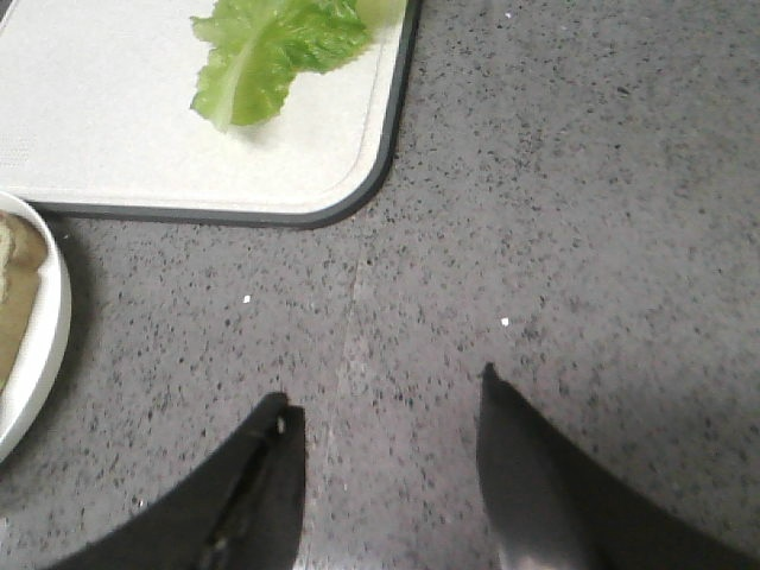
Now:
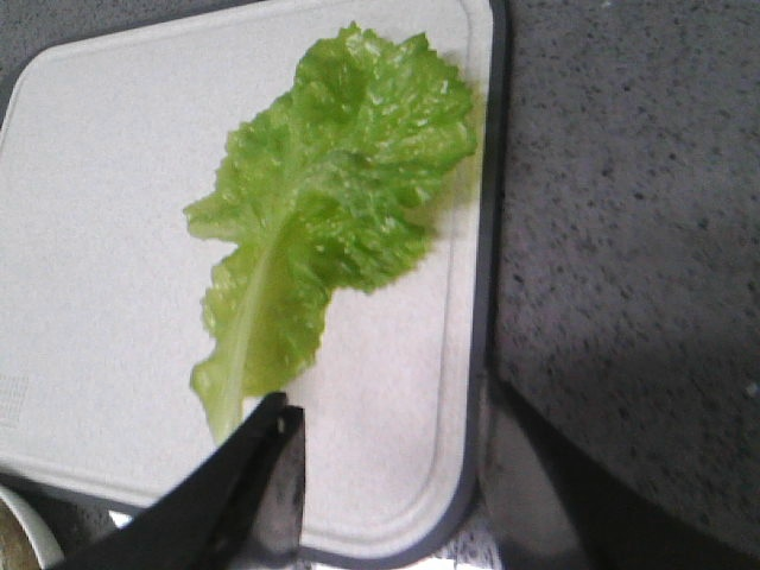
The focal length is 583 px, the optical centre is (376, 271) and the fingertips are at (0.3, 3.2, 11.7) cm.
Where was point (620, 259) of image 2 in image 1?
[484, 58]
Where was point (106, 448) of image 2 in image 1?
[105, 175]
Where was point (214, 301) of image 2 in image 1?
[208, 71]
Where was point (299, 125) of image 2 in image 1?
out of view
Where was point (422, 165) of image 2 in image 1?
out of view
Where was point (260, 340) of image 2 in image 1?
[244, 90]
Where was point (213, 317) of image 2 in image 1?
[208, 78]
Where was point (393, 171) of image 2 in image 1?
out of view
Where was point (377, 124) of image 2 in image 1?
out of view
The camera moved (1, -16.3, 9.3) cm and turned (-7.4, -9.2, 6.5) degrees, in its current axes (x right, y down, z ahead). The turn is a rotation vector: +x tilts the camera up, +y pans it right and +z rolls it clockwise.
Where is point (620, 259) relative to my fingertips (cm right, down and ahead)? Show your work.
Match in image 1: (484, 58)
Lens distortion: small
Corrected for the turn = (484, 58) rotated by (7.4, 9.2, -6.5) degrees = (562, -62)
Disparity in y = -62 - 259 = -321 px
Pixels from centre = -62 - 271 = -333 px
Depth = (focal length × move down - pixels from centre × move ahead) / disparity = (583 × (-16.3) - (-333) × 9.3) / (-321) = (-9502.9 - (-3096.9)) / (-321) = -6406 / (-321) = 20.0 cm
Right of the camera = (x - centre x) × depth / focal length = (620 - 376) × 20.0 / 583 = 8.4 cm
Down from the camera = (y - centre y) × depth / focal length = (259 - 271) × 20.0 / 583 = -0.4 cm
Offset = (right, down, depth) - fingertips = (8.4, -0.4, 20.0) - (0.3, 3.2, 11.7) = (8.1, -3.6, 8.3) cm
Between the fingers? no
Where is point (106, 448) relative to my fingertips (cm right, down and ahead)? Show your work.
Match in image 1: (105, 175)
Lens distortion: small
Corrected for the turn = (105, 175) rotated by (7.4, 9.2, -6.5) degrees = (194, 129)
Disparity in y = 129 - 448 = -319 px
Pixels from centre = 129 - 271 = -142 px
Depth = (focal length × move down - pixels from centre × move ahead) / disparity = (583 × (-16.3) - (-142) × 9.3) / (-319) = (-9502.9 - (-1320.6)) / (-319) = -8182.3 / (-319) = 25.6 cm
Right of the camera ≈ -11.7 cm
Down from the camera ≈ 7.7 cm
Offset = (right, down, depth) - fingertips = (-11.7, 7.7, 25.6) - (0.3, 3.2, 11.7) = (-12.0, 4.5, 13.9) cm
Between the fingers? no
